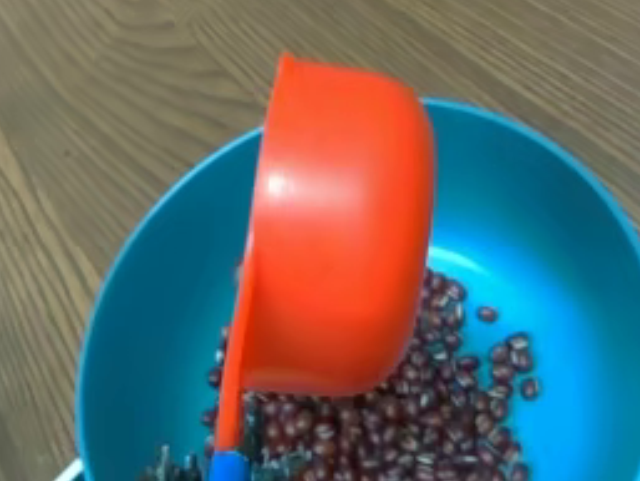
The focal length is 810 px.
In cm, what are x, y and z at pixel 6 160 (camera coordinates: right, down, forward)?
(-18.4, -4.7, 45.7)

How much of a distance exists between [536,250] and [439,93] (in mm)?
143

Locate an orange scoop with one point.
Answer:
(342, 230)

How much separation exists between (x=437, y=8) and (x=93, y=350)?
0.266 meters

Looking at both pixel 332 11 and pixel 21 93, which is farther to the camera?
pixel 21 93

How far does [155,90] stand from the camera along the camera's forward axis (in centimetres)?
45.0

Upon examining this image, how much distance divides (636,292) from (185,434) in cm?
15.3

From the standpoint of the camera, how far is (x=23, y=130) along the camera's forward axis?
0.465m

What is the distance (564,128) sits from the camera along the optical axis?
366 mm

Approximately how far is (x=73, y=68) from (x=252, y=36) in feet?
0.387

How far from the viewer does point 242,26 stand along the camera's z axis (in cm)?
45.7

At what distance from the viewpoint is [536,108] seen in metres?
0.375

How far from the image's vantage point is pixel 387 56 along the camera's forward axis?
16.35 inches

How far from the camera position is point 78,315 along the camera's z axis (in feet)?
1.267

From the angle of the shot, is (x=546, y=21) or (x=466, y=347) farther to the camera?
(x=546, y=21)

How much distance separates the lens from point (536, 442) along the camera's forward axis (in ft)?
0.858

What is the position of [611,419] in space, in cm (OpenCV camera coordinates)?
(8.1, 5.0, 23.5)

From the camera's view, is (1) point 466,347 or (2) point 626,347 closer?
(2) point 626,347
